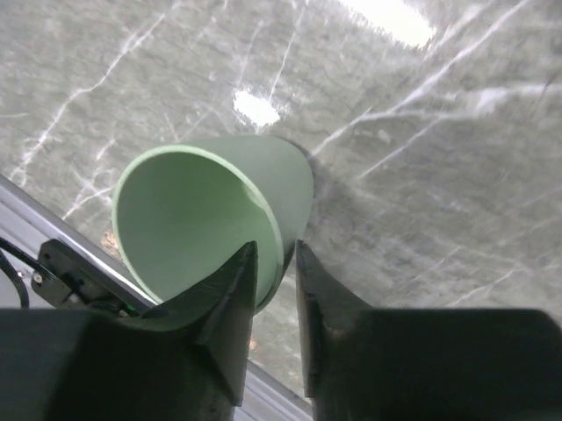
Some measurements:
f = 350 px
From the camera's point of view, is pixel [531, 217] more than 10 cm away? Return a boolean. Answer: true
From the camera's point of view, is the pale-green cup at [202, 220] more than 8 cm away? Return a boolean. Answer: true
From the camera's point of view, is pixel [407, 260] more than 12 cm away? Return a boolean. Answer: true
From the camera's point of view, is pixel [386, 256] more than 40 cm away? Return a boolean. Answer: false
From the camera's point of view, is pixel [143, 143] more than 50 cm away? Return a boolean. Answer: false
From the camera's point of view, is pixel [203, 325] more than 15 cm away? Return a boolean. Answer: false
